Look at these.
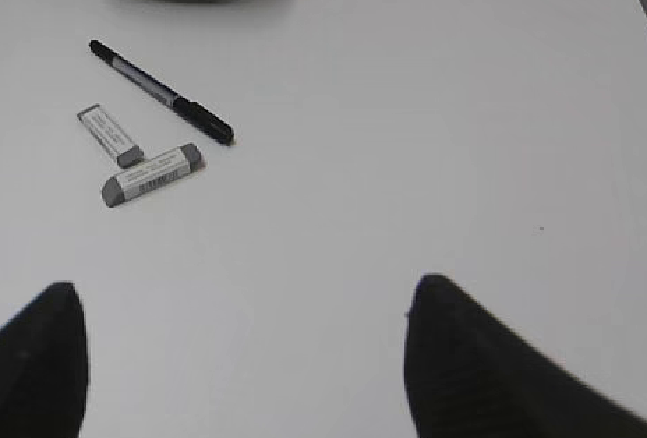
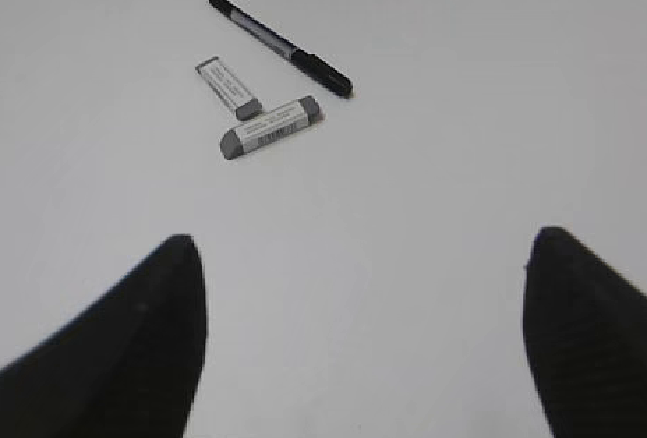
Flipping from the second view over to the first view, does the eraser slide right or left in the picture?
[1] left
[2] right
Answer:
[1]
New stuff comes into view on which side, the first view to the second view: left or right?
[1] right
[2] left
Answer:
[2]
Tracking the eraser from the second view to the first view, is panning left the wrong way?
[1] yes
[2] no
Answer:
[2]
